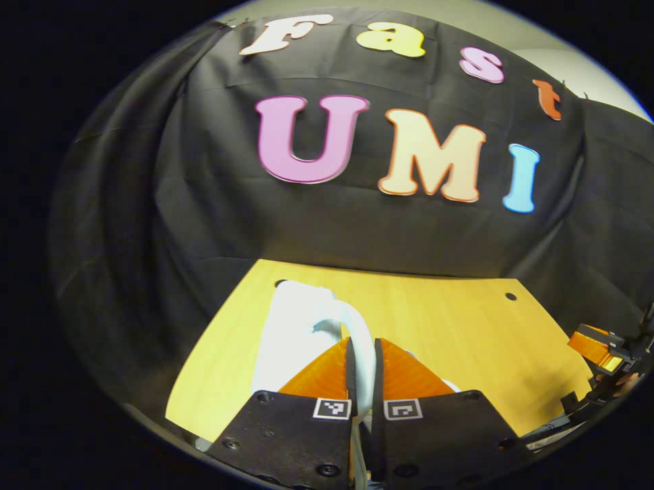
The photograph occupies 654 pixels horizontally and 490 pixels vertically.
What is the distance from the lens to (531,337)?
37.8 cm

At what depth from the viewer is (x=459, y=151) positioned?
0.51m

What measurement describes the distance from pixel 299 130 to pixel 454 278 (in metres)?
0.77

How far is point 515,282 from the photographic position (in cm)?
64.9

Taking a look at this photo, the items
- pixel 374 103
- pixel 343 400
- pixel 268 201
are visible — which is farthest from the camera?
pixel 268 201

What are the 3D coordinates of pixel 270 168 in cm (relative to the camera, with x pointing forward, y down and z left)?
(59.0, -25.0, 17.4)

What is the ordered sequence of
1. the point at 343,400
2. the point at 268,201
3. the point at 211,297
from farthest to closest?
the point at 211,297
the point at 268,201
the point at 343,400

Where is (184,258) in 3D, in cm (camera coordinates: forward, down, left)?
(73.3, 5.7, 57.5)

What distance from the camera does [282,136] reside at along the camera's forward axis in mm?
536

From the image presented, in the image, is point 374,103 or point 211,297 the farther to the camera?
point 211,297

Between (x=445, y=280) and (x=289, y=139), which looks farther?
(x=445, y=280)

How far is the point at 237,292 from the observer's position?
0.61 m

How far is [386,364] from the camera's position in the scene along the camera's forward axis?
3.65 inches

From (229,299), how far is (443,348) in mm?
594

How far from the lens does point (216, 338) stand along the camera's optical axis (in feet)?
1.44

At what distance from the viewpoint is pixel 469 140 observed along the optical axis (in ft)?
1.61

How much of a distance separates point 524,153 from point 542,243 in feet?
1.43

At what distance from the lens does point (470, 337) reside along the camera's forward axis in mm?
436

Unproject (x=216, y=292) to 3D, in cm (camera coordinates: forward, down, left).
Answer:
(81.7, 21.6, 47.4)

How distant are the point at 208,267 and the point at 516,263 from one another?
1242mm

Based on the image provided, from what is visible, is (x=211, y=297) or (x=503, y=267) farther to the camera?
(x=211, y=297)

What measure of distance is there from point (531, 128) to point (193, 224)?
52.18 inches

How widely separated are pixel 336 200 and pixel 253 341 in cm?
47.9
